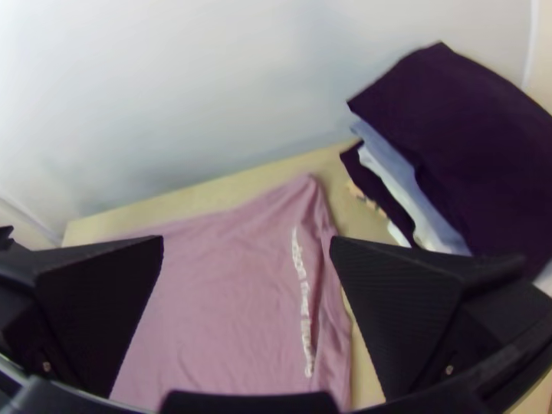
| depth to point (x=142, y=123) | 49 cm. |
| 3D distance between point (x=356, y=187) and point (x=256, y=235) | 18 cm. |
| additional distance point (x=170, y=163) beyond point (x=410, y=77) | 35 cm. |
